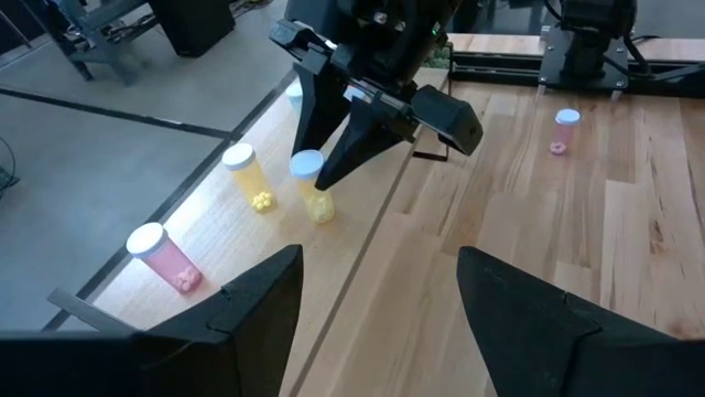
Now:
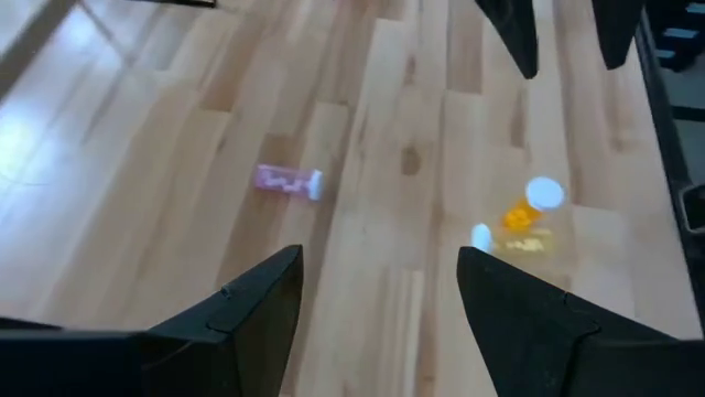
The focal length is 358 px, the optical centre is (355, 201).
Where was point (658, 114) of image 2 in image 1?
out of view
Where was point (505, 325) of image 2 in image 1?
on the gripper
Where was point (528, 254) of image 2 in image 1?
out of view
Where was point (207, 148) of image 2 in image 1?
[452, 294]
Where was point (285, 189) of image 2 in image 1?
hidden
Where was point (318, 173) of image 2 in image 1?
hidden
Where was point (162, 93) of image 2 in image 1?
[406, 235]
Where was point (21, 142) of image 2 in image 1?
hidden
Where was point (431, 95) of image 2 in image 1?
[689, 267]
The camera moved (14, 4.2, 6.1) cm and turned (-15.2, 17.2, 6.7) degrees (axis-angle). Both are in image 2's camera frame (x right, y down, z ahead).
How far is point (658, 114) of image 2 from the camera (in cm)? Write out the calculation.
Same point in image 1: out of view, so can't triangulate
Depth ≈ 38.4 cm
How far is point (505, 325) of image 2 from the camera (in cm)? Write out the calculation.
Same point in image 1: it moves with the camera, so can't triangulate
Depth ≈ 8.1 cm
